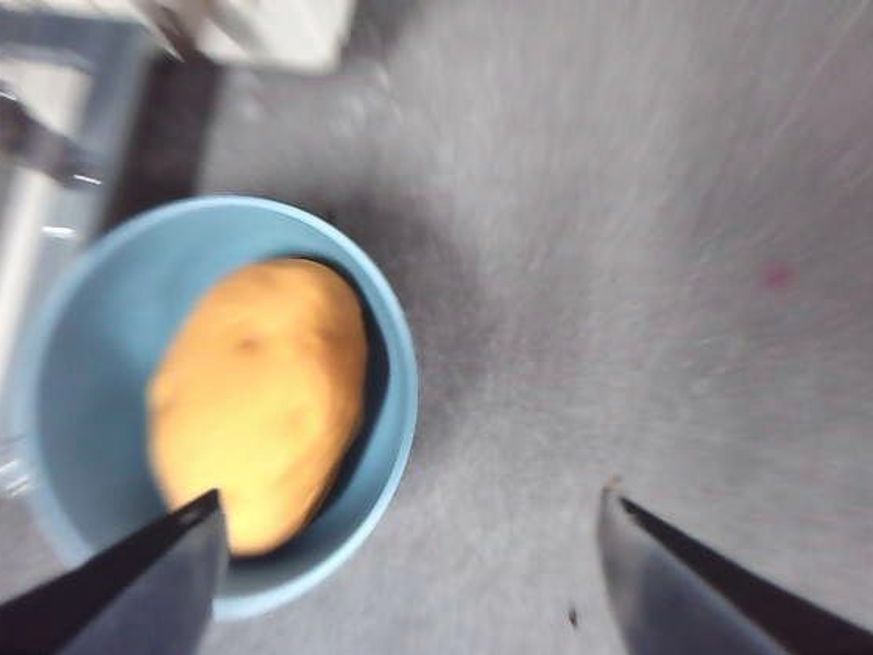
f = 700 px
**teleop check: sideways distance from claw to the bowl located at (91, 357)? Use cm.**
left: 10.6

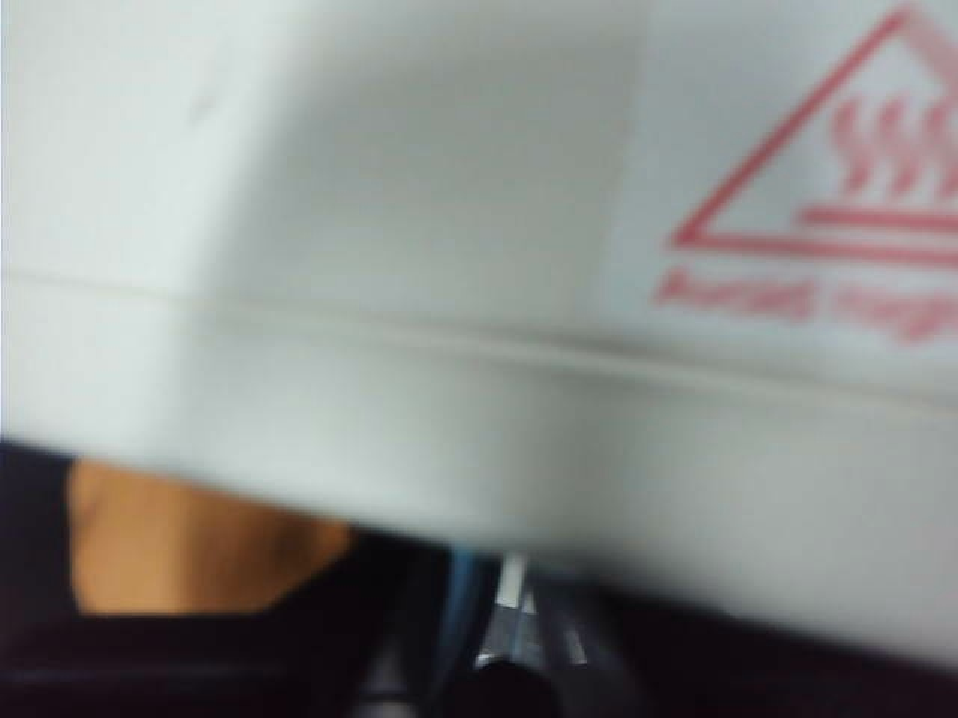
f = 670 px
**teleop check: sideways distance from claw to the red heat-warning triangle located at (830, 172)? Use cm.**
right: 4.7

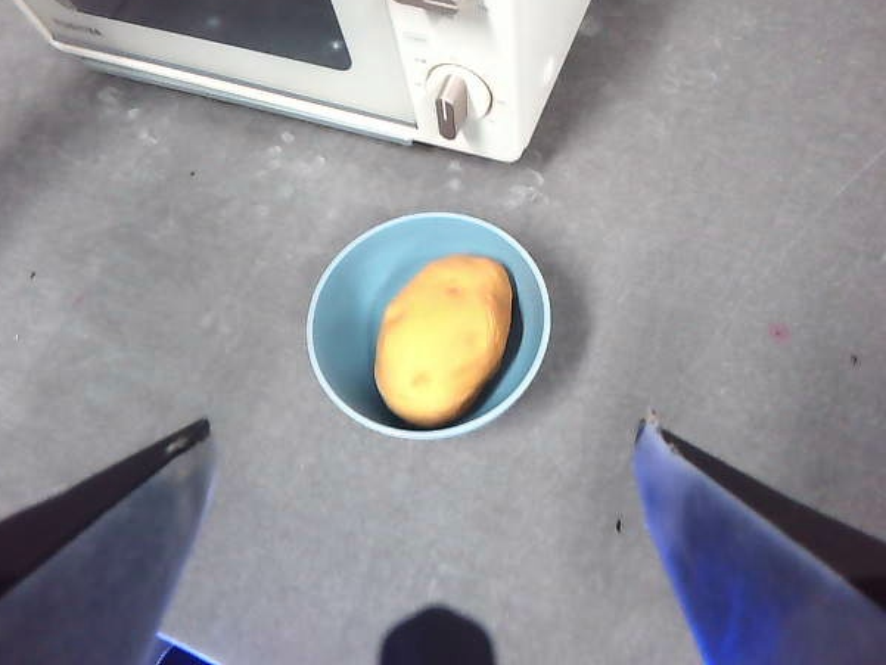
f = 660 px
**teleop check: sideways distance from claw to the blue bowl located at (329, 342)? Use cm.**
left: 4.9

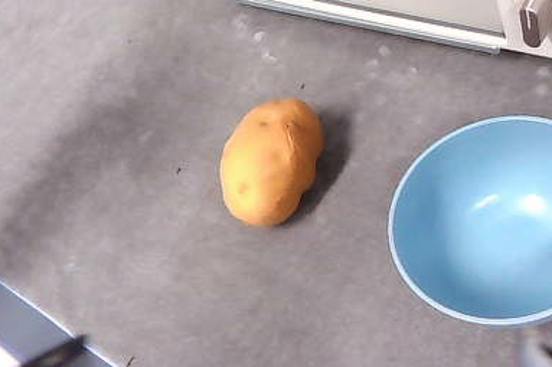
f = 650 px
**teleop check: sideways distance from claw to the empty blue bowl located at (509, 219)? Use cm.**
right: 12.4

